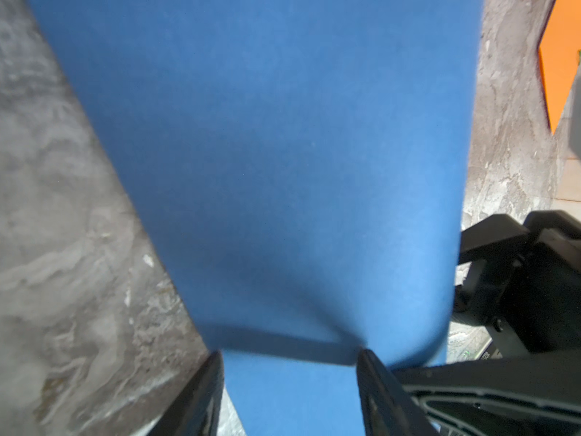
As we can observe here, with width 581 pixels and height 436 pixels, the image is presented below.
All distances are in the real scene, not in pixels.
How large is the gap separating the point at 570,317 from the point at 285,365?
117 millimetres

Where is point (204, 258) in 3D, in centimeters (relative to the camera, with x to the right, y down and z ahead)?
(-2.6, 1.2, 7.5)

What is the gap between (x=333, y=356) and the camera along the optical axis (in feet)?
0.323

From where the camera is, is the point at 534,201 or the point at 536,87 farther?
the point at 534,201

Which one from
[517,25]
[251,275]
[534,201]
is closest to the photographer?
[251,275]

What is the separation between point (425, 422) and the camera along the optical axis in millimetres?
60

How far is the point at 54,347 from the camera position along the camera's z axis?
6.5 centimetres

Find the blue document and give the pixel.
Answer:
(269,170)

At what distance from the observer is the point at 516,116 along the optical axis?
220 millimetres

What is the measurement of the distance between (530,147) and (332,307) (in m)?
0.314

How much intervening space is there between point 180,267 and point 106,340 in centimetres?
2.8

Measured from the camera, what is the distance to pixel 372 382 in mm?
79

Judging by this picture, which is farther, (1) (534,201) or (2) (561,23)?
(1) (534,201)

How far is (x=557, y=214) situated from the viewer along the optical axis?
135 millimetres

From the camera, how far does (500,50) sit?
0.574 feet

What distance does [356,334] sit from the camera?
0.096m

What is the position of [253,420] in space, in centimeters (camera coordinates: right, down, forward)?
(-1.7, 8.5, 10.7)

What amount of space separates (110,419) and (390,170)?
0.366 ft
